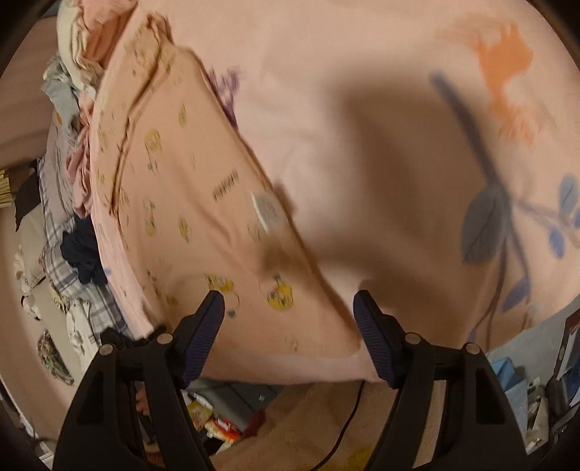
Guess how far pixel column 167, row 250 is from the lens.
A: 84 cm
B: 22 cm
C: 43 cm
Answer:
B
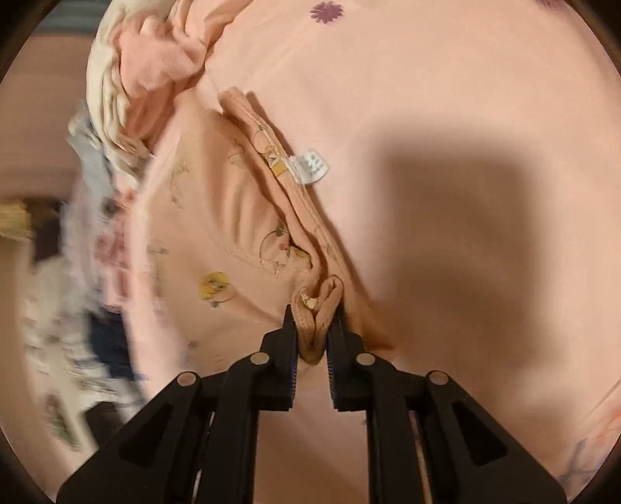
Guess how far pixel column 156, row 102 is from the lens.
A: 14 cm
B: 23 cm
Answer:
B
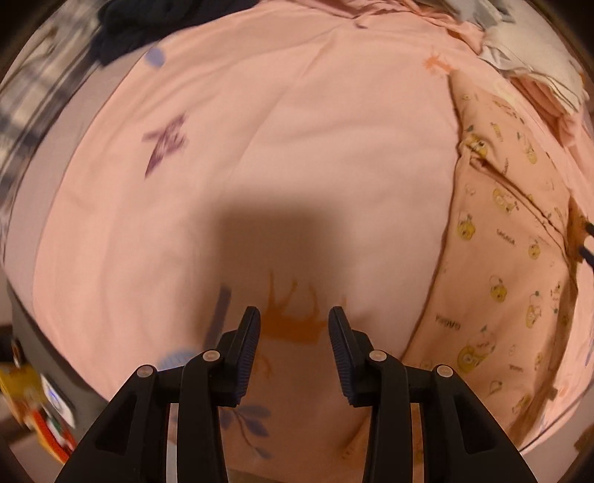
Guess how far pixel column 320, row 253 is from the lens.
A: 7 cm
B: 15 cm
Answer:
B
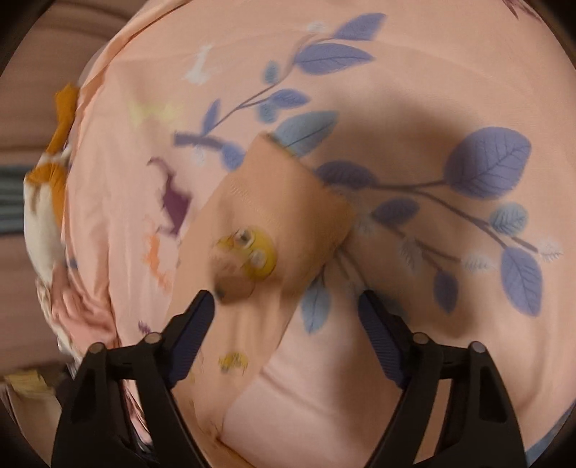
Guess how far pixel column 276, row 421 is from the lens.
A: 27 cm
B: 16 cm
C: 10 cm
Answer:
B
